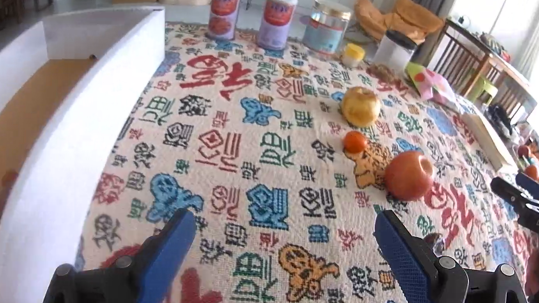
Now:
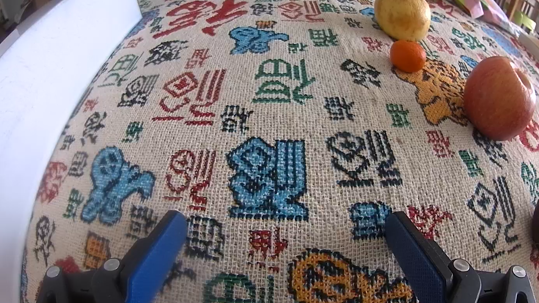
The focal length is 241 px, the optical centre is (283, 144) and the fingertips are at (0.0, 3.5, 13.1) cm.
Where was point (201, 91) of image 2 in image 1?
[226, 148]
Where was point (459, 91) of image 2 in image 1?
[385, 167]
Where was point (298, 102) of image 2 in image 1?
[285, 166]
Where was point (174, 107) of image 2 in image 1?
[210, 155]
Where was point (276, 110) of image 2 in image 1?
[273, 170]
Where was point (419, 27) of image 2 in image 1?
[369, 120]
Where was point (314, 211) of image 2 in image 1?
[291, 226]
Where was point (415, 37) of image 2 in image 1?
[365, 124]
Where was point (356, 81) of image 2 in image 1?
[319, 156]
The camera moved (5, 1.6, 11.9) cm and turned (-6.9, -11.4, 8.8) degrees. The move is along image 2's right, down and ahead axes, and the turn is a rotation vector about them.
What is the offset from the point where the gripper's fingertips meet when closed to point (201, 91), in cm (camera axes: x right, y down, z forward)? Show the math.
Match in image 1: (226, 148)
Lens distortion: small
Without the rotation = (226, 148) rotated by (6.9, 11.4, -8.8) degrees = (274, 124)
Parallax in x = 274 - 201 = 73 px
Pixels from centre = 274 - 283 = -9 px
Depth = (focal length × move right - pixels from centre × move ahead) / parallax = (241 × 5 - (-9) × 11.9) / 73 = (1205 - (-107.1)) / 73 = 1312.1 / 73 = 18.0 cm
Right of the camera ≈ -6.5 cm
Down from the camera ≈ -4.2 cm
Offset = (right, down, depth) - fingertips = (-6.5, -4.2, 18.0) - (0.0, 3.5, 13.1) = (-6.5, -7.7, 4.9) cm
Between the fingers? no
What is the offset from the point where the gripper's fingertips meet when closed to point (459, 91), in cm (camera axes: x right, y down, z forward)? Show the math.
Match in image 1: (385, 167)
Lens distortion: too large to triangulate
Estimated depth ≈ 17.4 cm
Right of the camera ≈ 16.2 cm
Down from the camera ≈ -4.9 cm
Offset = (right, down, depth) - fingertips = (16.2, -4.9, 17.4) - (0.0, 3.5, 13.1) = (16.2, -8.4, 4.3) cm
Between the fingers? no
